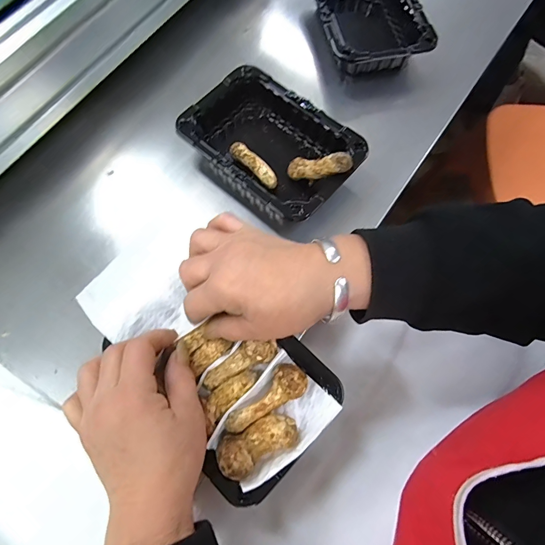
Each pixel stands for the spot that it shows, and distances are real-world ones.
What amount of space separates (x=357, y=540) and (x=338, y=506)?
0.029 meters

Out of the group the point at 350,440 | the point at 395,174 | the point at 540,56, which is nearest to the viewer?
the point at 350,440

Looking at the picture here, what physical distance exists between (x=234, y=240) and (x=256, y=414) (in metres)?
0.139

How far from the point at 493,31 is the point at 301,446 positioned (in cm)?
78.8

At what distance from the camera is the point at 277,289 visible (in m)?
0.242

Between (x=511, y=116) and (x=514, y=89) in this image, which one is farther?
(x=514, y=89)

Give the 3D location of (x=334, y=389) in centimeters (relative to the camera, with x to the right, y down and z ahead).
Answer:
(5.2, 9.8, 29.6)

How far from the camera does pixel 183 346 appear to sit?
0.298m

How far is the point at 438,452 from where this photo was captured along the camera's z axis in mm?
224

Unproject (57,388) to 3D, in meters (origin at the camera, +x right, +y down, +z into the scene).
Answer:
(-0.202, 0.109, 0.334)

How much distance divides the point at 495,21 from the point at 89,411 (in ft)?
2.806

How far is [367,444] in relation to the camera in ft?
1.102

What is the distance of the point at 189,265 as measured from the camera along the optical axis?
0.279 m

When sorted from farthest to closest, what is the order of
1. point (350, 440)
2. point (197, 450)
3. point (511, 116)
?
point (511, 116) > point (350, 440) > point (197, 450)

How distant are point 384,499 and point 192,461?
0.167 metres

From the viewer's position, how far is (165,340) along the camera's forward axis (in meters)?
0.288

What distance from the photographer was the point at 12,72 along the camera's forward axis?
0.533 metres

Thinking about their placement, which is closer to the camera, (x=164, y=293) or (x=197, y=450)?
(x=197, y=450)

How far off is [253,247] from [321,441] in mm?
222

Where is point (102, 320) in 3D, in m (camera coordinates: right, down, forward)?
(-0.153, 0.043, 0.319)

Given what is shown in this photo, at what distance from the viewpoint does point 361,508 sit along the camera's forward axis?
0.297 m

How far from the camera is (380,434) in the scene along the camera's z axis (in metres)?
0.337

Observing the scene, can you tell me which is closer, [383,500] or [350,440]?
[383,500]
